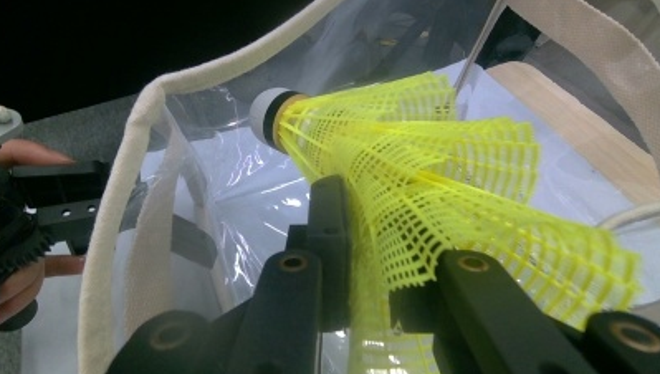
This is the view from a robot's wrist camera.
### How far is pixel 440,47 from pixel 331,303 (millimeters)?
Approx. 241 mm

### Pixel 98,255 is it farther from camera than pixel 248,245?
Nope

### Depth estimate for pixel 543,100, please. In millimeters, please.
Approx. 437 mm

### What's the depth of pixel 331,303 in this frame (millimeters)?
Approx. 78 mm

